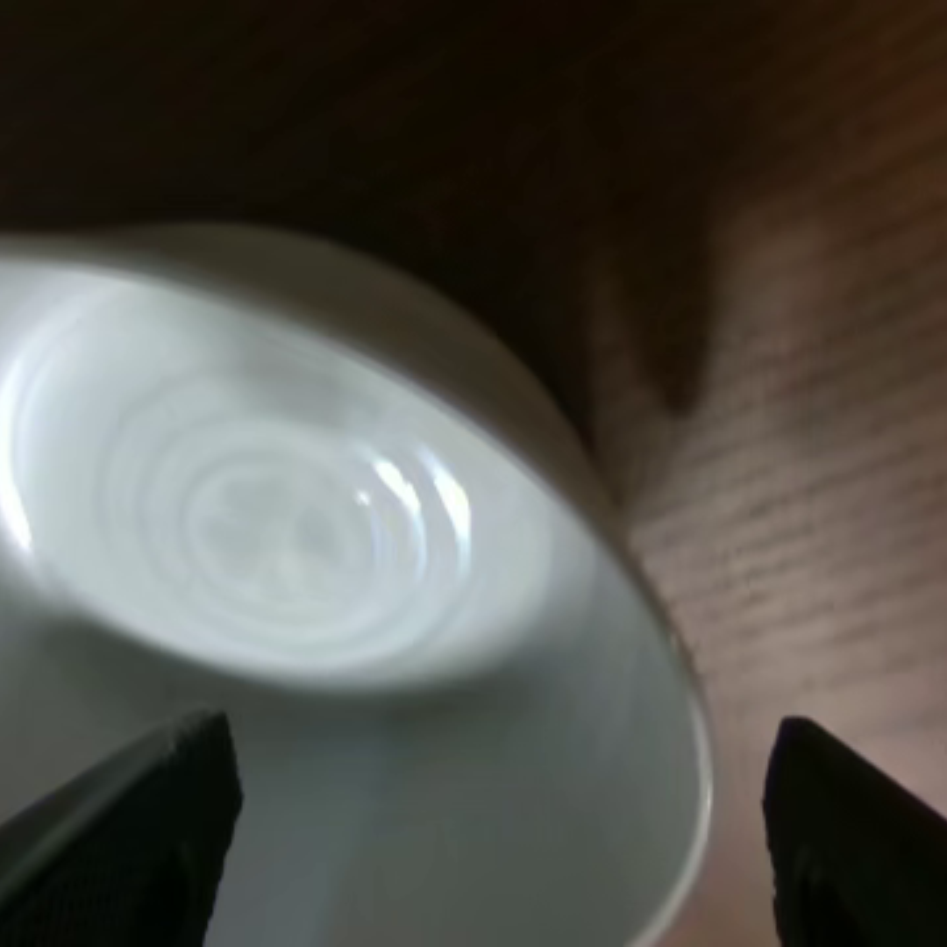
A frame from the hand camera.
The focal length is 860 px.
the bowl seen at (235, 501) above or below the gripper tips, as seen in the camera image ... above
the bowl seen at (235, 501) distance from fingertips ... 2.4 inches
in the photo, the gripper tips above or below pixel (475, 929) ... above
